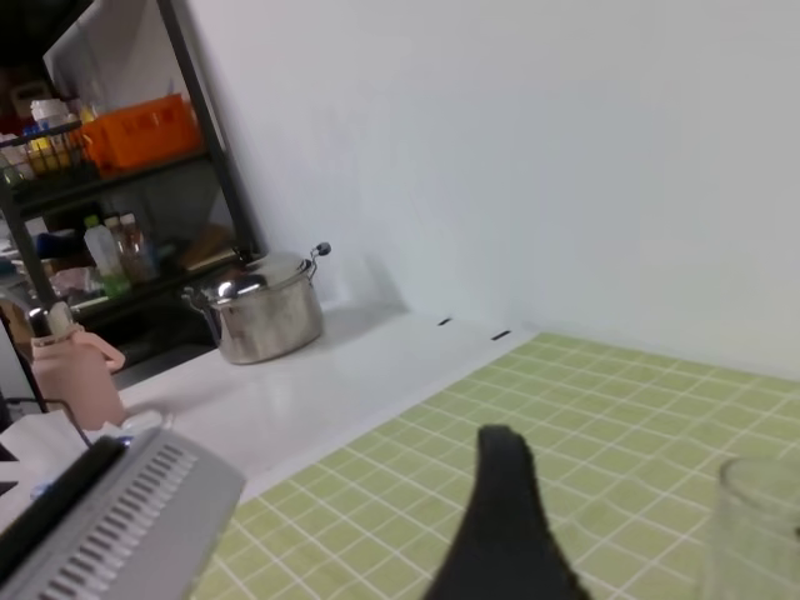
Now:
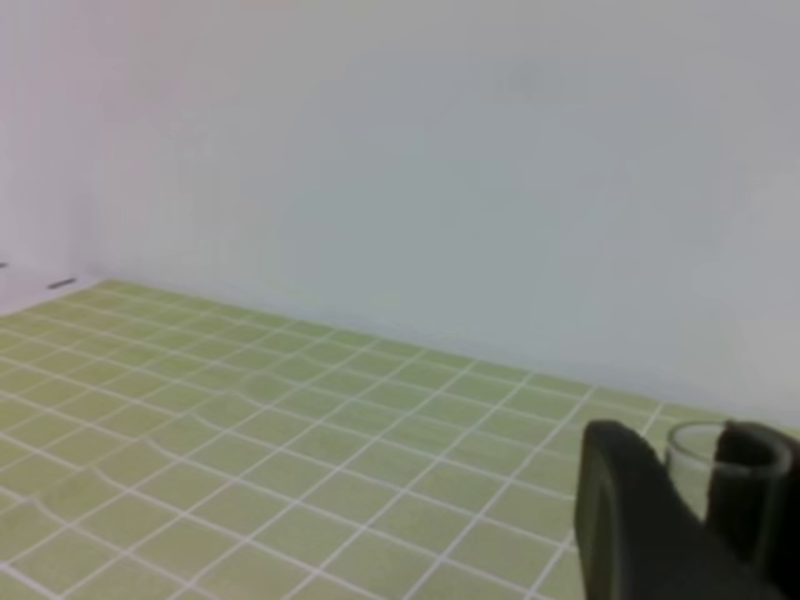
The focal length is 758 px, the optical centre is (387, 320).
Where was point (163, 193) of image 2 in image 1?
[590, 267]
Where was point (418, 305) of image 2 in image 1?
out of view
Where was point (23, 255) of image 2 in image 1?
[466, 313]
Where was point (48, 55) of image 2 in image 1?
[490, 169]
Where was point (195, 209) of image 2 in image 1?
[620, 279]
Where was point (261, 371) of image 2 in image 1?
[704, 418]
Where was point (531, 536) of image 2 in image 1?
out of view
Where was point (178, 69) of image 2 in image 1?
[604, 175]
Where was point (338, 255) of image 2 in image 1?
[759, 315]
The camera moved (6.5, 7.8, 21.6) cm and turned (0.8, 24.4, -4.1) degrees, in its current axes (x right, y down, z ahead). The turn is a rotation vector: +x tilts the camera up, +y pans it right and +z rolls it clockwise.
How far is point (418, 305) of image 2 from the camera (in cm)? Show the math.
In image 1: out of view, so can't triangulate
Depth by eye ≈ 63.0 cm
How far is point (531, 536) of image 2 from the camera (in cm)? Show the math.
In image 1: out of view, so can't triangulate
Depth by eye ≈ 39.1 cm
